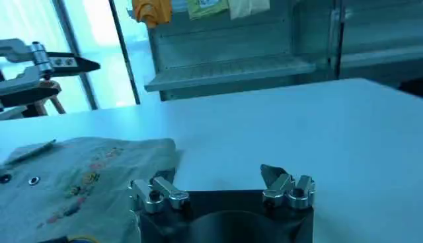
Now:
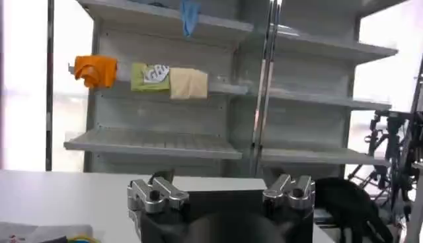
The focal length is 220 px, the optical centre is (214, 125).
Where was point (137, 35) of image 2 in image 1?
out of view
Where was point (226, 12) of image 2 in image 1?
out of view
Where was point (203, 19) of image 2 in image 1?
out of view
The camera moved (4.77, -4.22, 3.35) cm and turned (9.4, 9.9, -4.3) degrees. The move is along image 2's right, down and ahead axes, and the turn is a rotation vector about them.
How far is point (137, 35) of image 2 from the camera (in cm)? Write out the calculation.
Same point in image 1: out of view, so can't triangulate
Estimated depth: about 145.9 cm
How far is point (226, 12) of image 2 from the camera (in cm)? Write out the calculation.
Same point in image 1: out of view, so can't triangulate
Estimated depth: about 155.2 cm
